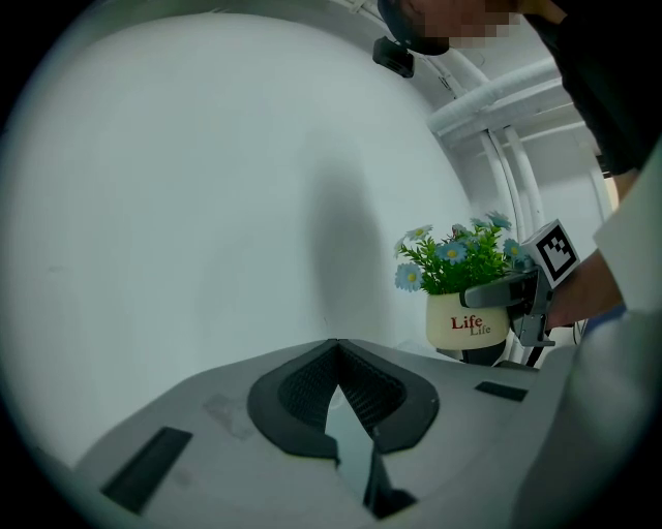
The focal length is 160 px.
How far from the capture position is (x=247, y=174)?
0.944ft

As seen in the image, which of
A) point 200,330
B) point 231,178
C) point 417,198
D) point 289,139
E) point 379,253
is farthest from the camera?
point 417,198

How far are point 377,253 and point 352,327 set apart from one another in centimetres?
22.1

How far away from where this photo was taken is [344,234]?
1.316 feet

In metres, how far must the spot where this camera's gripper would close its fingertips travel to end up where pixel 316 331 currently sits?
0.267

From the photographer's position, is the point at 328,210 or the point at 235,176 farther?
the point at 328,210

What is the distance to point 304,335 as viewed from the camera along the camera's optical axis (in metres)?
0.336

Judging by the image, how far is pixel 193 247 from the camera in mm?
238

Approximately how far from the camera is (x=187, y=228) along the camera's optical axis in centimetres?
23.2

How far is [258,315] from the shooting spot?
292 mm

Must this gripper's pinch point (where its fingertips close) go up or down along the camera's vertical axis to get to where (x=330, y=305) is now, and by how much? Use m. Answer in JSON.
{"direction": "down", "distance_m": 0.048}

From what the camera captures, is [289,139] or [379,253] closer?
[289,139]

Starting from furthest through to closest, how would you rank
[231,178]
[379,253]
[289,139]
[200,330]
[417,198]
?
1. [417,198]
2. [379,253]
3. [289,139]
4. [231,178]
5. [200,330]

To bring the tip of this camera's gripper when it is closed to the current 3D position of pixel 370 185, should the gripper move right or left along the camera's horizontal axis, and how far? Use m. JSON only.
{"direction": "right", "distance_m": 0.113}

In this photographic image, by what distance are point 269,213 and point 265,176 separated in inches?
3.53

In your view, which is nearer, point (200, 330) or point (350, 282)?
point (200, 330)

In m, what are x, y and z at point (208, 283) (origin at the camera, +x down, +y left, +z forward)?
(0.038, 0.235, 0.250)

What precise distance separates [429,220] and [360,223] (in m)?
0.404

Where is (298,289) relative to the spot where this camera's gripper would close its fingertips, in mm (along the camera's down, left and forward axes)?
(4, 82, 227)

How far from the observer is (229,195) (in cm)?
27.1

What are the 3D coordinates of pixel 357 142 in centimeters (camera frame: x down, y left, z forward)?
(-40.5, -8.3, 43.8)

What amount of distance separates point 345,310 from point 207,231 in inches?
14.17

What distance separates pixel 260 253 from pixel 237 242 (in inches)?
2.00

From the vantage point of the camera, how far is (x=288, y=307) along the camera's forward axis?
32.3 cm

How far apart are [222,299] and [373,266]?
0.383m

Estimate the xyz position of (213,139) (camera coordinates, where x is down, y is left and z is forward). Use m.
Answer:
(-0.280, 0.267, 0.244)

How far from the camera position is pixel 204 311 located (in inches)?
9.52
